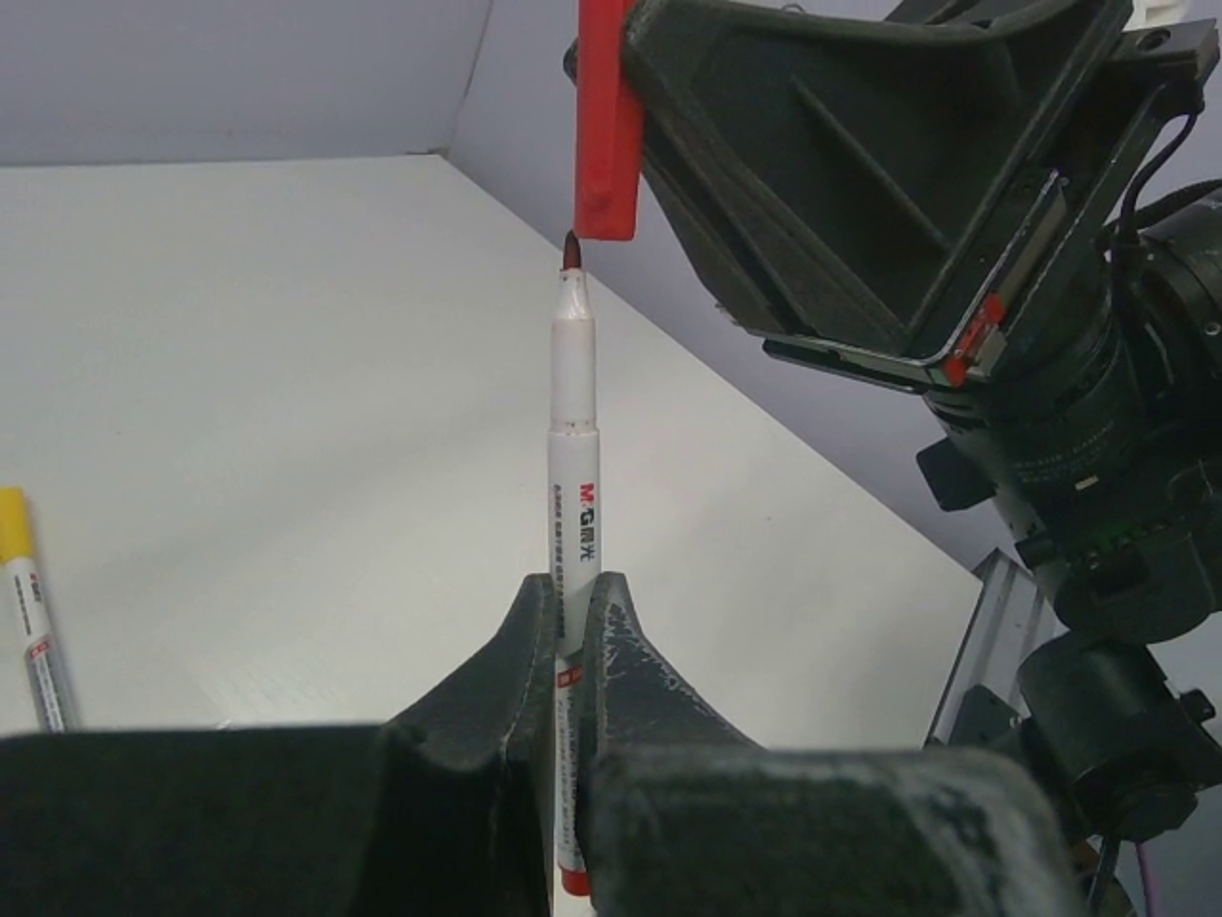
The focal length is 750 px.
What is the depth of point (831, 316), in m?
0.152
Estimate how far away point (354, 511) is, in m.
0.416
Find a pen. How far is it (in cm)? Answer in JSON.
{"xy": [575, 511], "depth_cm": 13.5}
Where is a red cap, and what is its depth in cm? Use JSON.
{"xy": [608, 106], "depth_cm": 12.1}
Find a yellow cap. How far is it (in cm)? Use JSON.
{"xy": [14, 520], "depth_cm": 32.3}
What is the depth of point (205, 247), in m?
0.537
